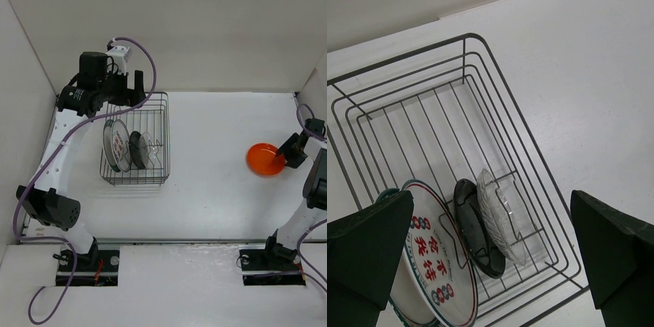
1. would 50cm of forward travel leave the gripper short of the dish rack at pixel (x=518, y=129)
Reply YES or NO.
NO.
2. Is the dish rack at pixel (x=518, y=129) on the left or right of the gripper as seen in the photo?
Right.
